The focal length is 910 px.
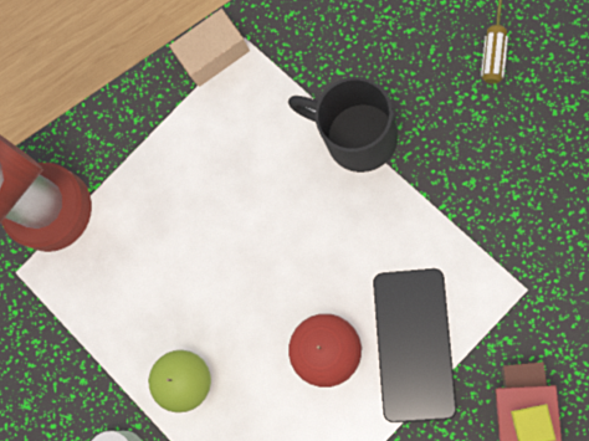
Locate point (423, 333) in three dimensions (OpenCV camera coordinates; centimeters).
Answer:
(12.2, 10.8, 86.6)

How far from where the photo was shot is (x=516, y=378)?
0.808 meters

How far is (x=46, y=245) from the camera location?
92.8 centimetres

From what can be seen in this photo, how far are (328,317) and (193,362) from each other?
13.6 cm

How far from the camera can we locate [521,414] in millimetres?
754

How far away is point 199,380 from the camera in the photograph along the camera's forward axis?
0.858 m

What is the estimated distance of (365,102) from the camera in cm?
91.9

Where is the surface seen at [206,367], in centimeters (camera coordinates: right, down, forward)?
(-8.4, 14.0, 87.5)

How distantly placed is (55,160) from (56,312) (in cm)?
16.3

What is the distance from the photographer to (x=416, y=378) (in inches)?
33.81

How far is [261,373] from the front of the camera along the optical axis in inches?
35.21

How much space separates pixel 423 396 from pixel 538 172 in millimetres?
246

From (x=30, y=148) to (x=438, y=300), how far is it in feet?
1.522

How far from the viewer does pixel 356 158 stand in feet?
2.844

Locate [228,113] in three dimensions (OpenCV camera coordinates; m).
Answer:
(-0.069, -0.112, 0.957)

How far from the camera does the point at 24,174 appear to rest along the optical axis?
2.688ft

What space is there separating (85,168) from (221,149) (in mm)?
150
